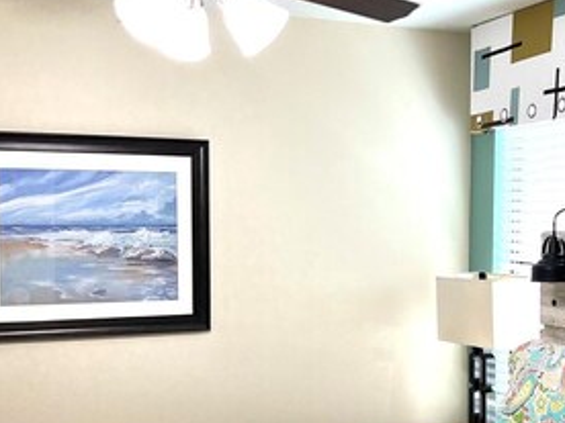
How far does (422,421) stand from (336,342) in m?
0.59

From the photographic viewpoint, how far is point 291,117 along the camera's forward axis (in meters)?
4.17

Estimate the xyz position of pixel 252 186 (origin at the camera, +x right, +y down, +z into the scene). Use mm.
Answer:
(-119, -100, 4113)

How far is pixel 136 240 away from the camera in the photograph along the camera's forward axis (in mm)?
3920

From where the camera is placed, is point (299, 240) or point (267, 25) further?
point (299, 240)

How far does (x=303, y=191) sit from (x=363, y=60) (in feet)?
2.09

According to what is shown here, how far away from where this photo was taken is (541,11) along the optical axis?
3.79m

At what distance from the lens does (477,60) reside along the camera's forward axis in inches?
167

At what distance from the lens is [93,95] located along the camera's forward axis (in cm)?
389

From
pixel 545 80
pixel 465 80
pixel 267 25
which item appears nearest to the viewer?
pixel 267 25

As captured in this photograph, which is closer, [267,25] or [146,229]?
[267,25]

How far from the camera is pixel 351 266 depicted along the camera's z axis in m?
4.28

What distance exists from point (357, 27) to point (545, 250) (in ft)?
4.40

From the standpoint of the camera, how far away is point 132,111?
3940 millimetres

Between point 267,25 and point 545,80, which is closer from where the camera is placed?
point 267,25

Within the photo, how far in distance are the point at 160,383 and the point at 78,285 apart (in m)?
0.52

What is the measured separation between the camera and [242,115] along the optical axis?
4096 mm

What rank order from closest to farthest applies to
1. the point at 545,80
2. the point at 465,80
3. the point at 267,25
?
the point at 267,25 → the point at 545,80 → the point at 465,80

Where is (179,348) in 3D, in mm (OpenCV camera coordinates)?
(-417, 561, 4003)

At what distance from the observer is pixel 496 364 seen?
14.2 ft

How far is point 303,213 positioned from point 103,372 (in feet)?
3.48

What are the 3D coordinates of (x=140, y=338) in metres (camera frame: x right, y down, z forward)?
(-0.56, 0.51, 3.94)

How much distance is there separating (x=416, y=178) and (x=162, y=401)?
1.49 metres
